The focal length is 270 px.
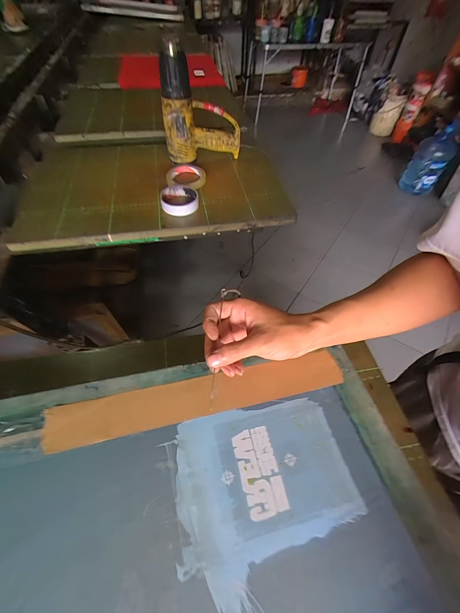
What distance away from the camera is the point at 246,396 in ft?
1.06

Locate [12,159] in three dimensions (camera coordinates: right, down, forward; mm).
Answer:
(-558, -377, 699)

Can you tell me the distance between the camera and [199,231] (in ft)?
1.91

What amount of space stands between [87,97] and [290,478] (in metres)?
1.42

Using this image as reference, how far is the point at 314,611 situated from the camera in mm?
225

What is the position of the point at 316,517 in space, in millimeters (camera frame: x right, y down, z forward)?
(83, 203, 261)

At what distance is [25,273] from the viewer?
1155 millimetres

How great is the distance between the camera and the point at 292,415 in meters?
0.32

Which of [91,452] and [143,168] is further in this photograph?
[143,168]

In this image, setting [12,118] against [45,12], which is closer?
[12,118]

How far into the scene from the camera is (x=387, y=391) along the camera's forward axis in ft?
1.23

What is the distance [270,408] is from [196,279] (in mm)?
1606

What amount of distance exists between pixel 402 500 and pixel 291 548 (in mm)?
127

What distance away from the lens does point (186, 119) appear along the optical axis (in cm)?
61.6

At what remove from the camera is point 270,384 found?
0.34 m

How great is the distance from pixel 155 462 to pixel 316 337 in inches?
8.66

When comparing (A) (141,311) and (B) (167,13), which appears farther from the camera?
(B) (167,13)

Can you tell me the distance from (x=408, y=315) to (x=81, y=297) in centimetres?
128.7

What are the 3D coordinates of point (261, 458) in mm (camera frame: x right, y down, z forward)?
(33, 161, 288)

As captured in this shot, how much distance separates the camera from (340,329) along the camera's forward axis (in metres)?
0.33

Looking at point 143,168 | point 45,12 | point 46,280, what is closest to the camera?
point 143,168

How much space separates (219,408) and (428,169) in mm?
2667

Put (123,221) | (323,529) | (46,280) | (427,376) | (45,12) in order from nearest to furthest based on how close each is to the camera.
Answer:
(323,529) < (427,376) < (123,221) < (46,280) < (45,12)
